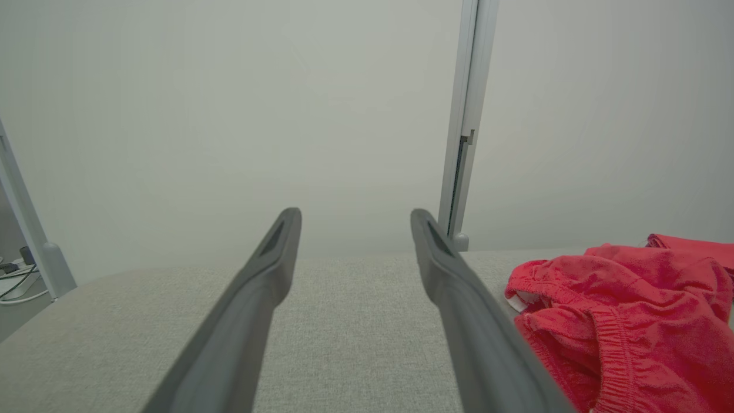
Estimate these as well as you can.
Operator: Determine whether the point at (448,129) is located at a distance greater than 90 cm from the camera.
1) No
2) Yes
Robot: 1)
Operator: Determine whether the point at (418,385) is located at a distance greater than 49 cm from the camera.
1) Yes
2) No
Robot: 2)
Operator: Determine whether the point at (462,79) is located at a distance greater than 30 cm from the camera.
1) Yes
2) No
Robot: 1)
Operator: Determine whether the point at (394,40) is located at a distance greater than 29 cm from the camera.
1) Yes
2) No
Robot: 1)
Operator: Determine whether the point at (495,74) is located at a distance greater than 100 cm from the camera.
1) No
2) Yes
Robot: 1)
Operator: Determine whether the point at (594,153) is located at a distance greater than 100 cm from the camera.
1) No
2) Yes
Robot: 1)
